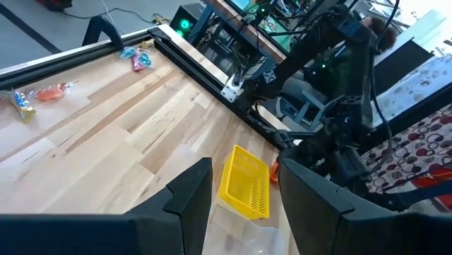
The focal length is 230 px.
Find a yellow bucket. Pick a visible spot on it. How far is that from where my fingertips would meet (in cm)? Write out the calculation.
Where the fingertips would meet: at (248, 169), depth ≈ 11.0 cm
Yellow bucket: at (244, 191), depth ≈ 55.8 cm
Forward = object depth − fingertip depth = 55.8 − 11.0 = 44.8 cm
Right of the fingertips ≈ 3.0 cm
Down from the fingertips ≈ 13.2 cm
Distance = √(forward² + right² + down²) = √(44.8² + 3.0² + 13.2²) = 46.8 cm
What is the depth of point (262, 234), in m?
0.52
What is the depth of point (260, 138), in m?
0.77
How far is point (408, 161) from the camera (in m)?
2.33
